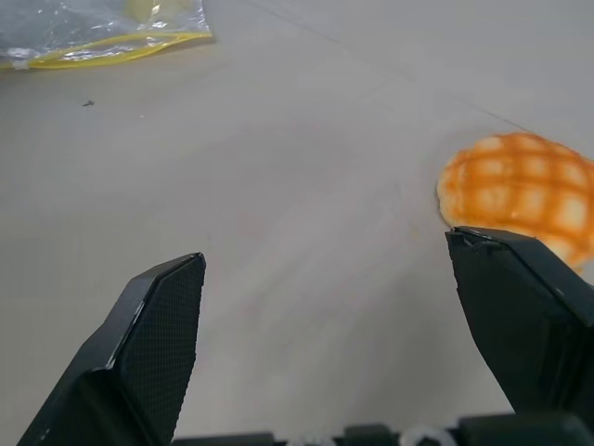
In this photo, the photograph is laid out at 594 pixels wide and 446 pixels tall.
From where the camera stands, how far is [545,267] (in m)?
0.07

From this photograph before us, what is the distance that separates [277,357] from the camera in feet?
0.53

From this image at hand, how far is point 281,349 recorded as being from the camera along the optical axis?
0.17 m

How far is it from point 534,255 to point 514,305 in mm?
10

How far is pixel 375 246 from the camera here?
0.20 meters

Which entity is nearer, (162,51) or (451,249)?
(451,249)

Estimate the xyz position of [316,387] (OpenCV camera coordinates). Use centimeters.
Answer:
(1.1, 7.0, 15.2)

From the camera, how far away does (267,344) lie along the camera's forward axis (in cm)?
16.7

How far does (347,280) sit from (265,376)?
2.50 inches

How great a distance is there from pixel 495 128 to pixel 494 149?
0.08m

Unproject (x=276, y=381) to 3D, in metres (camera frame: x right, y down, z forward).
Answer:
(-0.006, 0.068, 0.154)

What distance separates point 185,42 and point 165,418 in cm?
35.7

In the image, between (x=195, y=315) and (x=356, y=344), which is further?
(x=356, y=344)

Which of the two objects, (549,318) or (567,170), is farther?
(567,170)

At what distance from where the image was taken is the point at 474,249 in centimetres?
8.4

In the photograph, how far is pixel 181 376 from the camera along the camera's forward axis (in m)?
0.08

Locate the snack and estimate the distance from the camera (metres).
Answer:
(521, 190), 0.180 metres

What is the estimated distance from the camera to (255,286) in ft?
0.62
